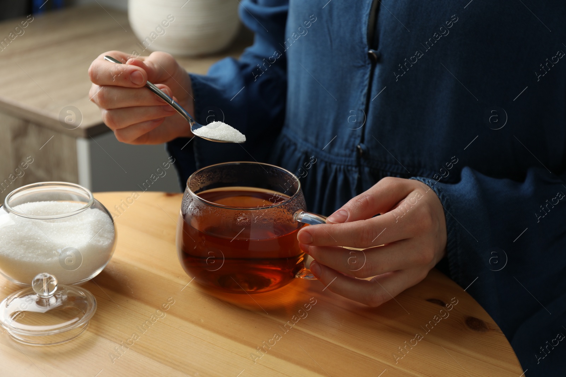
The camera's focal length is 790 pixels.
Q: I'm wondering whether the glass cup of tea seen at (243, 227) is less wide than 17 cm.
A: Yep.
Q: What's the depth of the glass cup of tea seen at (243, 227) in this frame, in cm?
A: 56.5 cm.
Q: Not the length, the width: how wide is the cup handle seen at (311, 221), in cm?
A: 2.4 cm.
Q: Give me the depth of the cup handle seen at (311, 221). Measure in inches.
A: 22.9 in.
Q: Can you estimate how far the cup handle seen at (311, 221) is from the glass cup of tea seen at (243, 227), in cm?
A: 5.1 cm.
